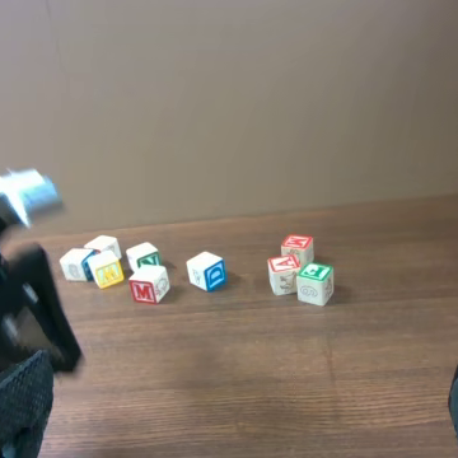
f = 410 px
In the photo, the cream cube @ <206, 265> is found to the left of the gripper.
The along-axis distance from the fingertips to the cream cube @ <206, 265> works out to 327 mm.
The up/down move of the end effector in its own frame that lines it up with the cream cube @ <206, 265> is 156 mm down.
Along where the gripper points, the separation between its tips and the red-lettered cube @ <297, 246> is 352 mm.
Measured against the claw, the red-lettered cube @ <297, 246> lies right.
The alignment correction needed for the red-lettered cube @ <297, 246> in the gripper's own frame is 49 mm to the right and 145 mm down.
